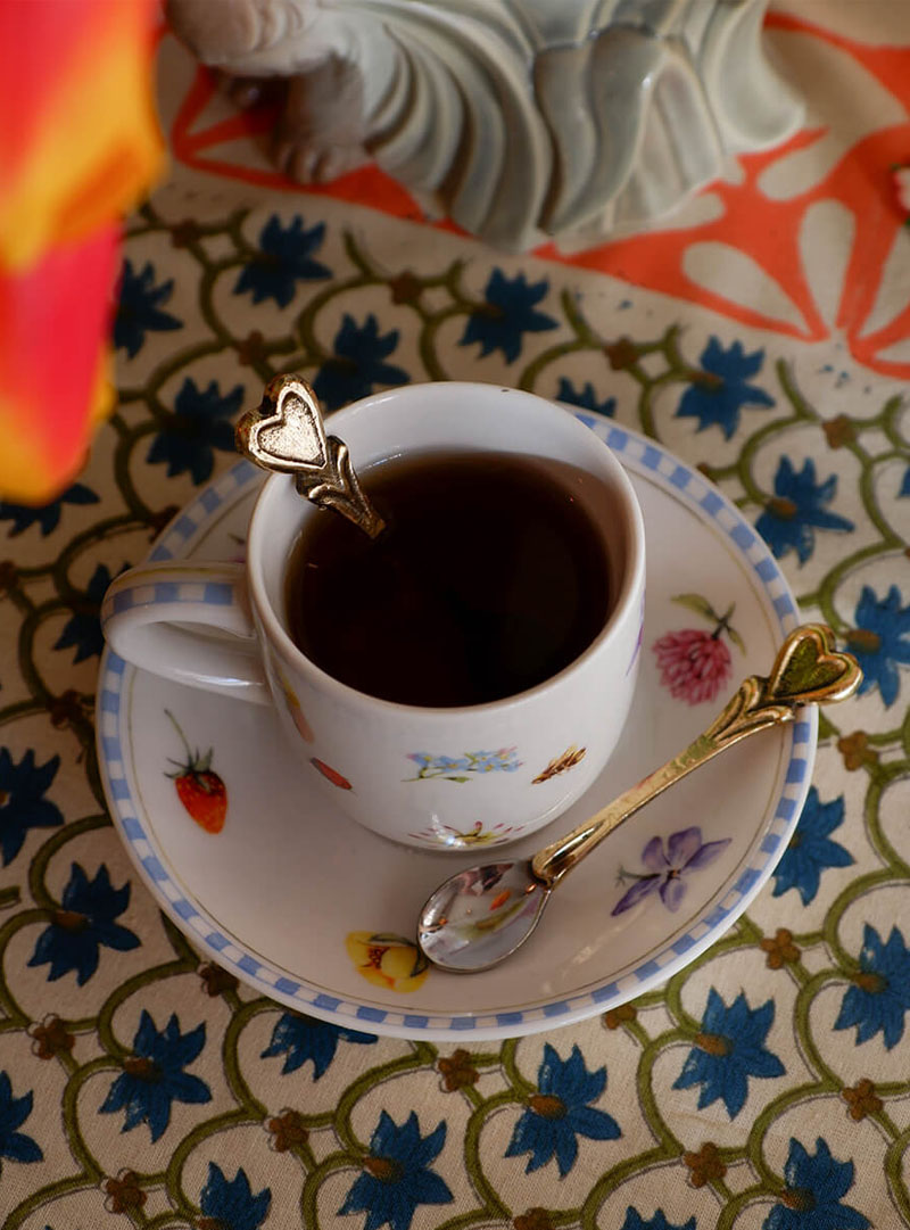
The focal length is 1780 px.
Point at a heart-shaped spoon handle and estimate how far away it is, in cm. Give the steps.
Position in the image: (733, 725)
Edges: (534, 875), (836, 651)
Size in pixels = sqrt((836 - 534)**2 + (875 - 651)**2) = 376 px
Physical size ~ 7.4 cm
Depth = focal length * physical size / size in pixels = 1780 * 7.4 / 376 = 35.0 cm
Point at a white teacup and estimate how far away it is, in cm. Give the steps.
Position in the image: (390, 737)
Edges: (102, 611), (637, 663)
Size in pixels = sqrt((637 - 102)**2 + (663 - 611)**2) = 538 px
Physical size ~ 10.0 cm
Depth = focal length * physical size / size in pixels = 1780 * 10.0 / 538 = 33.1 cm
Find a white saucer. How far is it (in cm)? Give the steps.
Position in the image: (379, 885)
Edges: (142, 876), (817, 728)
Size in pixels = sqrt((817 - 142)**2 + (876 - 728)**2) = 691 px
Physical size ~ 13.7 cm
Depth = focal length * physical size / size in pixels = 1780 * 13.7 / 691 = 35.3 cm
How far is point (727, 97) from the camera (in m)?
0.462
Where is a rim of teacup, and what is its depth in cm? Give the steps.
Position in the image: (509, 701)
Edges: (250, 583), (640, 525)
Size in pixels = sqrt((640 - 250)**2 + (583 - 525)**2) = 394 px
Physical size ~ 7.1 cm
Depth = focal length * physical size / size in pixels = 1780 * 7.1 / 394 = 32.1 cm
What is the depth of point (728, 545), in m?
0.375
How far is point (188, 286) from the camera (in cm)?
45.9
